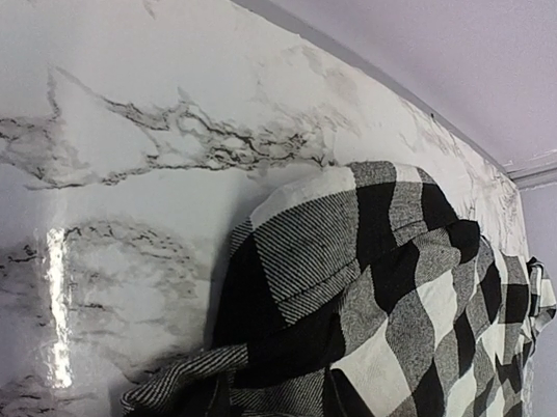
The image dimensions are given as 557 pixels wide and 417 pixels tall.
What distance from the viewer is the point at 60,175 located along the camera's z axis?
8.0 centimetres

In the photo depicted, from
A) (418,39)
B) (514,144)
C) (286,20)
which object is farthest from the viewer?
(514,144)

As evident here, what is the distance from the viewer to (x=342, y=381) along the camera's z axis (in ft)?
0.268

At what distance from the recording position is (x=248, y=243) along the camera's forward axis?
100 millimetres

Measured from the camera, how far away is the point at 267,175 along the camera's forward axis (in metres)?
0.128

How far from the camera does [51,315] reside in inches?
2.81

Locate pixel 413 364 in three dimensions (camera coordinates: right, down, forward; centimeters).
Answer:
(6.3, 7.3, 14.6)

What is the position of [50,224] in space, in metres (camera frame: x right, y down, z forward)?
(-0.058, 0.004, 0.076)

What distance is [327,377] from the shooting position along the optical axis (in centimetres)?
8.7

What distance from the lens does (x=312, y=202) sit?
0.105 metres

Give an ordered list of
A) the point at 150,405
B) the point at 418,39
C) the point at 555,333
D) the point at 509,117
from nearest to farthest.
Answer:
the point at 150,405
the point at 418,39
the point at 509,117
the point at 555,333

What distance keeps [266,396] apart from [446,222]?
142mm

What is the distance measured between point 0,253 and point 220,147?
77 mm

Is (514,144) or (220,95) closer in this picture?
(220,95)

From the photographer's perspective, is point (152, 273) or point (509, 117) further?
point (509, 117)

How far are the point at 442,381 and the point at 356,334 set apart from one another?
0.092 m

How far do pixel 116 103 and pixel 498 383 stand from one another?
1.148 feet

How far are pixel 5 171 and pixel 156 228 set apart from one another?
46 millimetres

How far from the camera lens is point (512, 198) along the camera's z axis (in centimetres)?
45.3

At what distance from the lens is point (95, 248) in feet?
0.273

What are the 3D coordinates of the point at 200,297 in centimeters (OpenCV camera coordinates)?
(-2.3, 2.7, 10.1)

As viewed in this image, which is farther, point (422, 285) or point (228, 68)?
point (422, 285)

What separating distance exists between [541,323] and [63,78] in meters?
0.615
